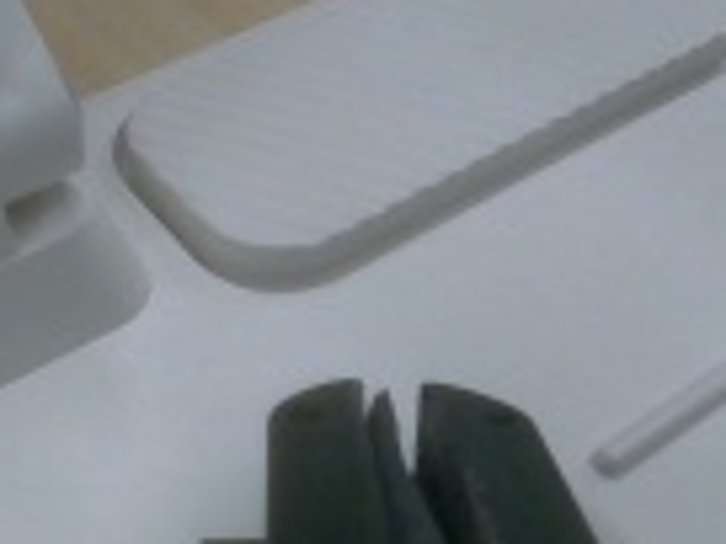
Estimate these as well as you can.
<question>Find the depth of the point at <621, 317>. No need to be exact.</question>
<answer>I'd say 13cm.</answer>
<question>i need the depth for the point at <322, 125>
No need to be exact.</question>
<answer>The depth is 15cm.</answer>
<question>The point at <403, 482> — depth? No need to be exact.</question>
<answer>9cm.</answer>
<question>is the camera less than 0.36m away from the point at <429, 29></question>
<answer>Yes</answer>
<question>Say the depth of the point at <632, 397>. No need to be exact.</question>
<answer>It's about 13cm away.</answer>
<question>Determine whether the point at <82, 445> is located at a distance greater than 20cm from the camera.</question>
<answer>No</answer>
